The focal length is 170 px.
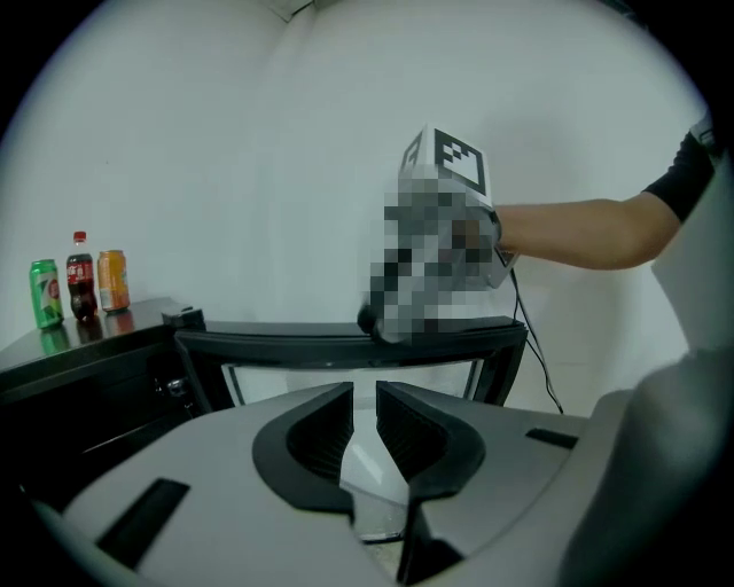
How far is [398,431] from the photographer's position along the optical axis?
0.08 meters

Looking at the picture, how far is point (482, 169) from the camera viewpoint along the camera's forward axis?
4.61 inches

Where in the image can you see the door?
[344, 341]

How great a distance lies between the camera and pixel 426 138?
0.11m
